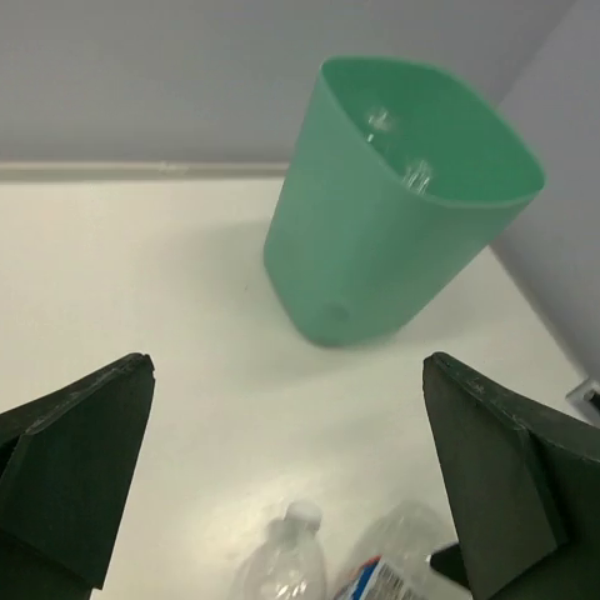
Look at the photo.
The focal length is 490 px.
(1) Tell me the distance from the viewpoint to the bottle at (285, 568). Roughly is fine.
Solution: Roughly 40 cm from the viewpoint.
(2) which way to nudge the arm for the bottle at (285, 568), left or right
Solution: From what I can see, left.
